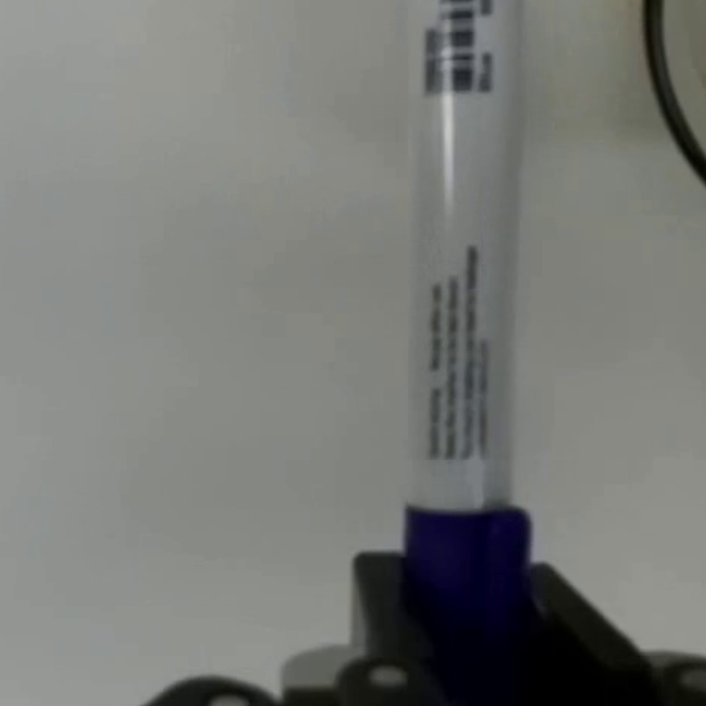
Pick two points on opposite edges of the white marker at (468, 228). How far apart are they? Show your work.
Real size ≈ 1.3 cm
Edges: (417, 227), (516, 229)
Size in pixels = √((516 - 417)² + (229 - 227)²) = 99 px
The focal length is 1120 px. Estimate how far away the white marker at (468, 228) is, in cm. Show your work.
Distance = focal length · real size / size in pixels = 1120 · 1.3 / 99 = 14.7 cm
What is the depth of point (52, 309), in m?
0.320
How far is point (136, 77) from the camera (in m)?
0.282
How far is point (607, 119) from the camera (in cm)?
26.8
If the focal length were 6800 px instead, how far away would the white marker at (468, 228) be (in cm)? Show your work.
Distance = focal length · real size / size in pixels = 6800 · 1.3 / 99 = 89.3 cm
